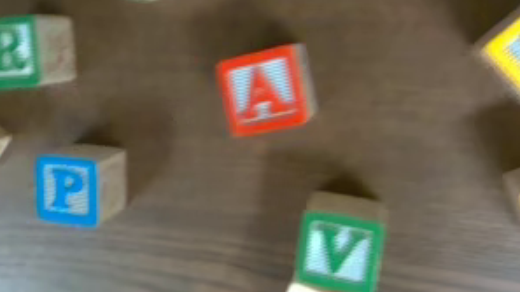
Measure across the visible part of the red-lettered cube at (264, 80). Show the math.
Actual size ≈ 3.0 cm
Edges: (259, 52), (275, 129)
Apparent size = √((275 − 259)² + (129 − 52)²) = 79 px
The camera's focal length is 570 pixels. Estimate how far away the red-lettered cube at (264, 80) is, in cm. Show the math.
Distance from the camera = focal length × actual size ÷ apparent size = 570 × 3.0 ÷ 79 = 21.6 cm
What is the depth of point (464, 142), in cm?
22.6
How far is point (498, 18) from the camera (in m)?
0.215
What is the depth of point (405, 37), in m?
0.227
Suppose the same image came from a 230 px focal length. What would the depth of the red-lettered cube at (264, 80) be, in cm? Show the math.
Distance from the camera = focal length × actual size ÷ apparent size = 230 × 3.0 ÷ 79 = 8.7 cm
